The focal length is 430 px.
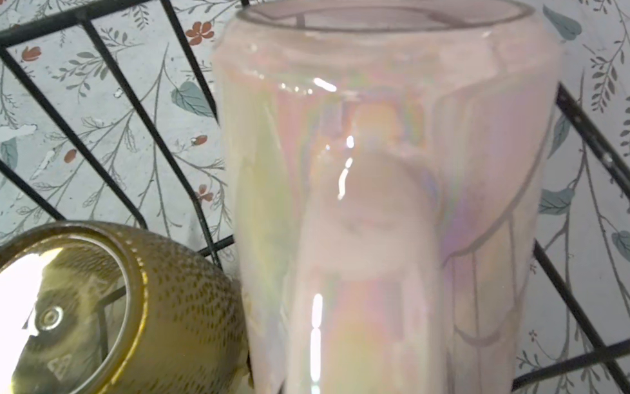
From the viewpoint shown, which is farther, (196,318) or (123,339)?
(196,318)

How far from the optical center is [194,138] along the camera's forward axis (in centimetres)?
25.8

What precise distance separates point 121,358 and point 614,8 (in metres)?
0.344

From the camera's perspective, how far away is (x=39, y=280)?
0.129m

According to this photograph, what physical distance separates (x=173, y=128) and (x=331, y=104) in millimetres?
208

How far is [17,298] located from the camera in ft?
0.417

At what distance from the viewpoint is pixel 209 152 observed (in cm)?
25.4

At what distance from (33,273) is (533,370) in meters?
0.202

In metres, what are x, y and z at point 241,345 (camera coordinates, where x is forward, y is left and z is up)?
(0.181, 0.028, -0.053)

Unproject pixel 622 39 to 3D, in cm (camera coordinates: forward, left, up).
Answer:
(26.6, -21.1, 10.1)

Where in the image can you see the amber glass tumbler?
(117, 334)

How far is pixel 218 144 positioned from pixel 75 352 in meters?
0.149

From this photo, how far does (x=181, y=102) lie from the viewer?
0.877ft

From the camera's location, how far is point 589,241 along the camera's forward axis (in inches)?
8.77

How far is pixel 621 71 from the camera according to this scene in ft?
0.843

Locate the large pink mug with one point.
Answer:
(386, 86)

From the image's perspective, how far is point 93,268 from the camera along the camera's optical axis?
0.427 ft
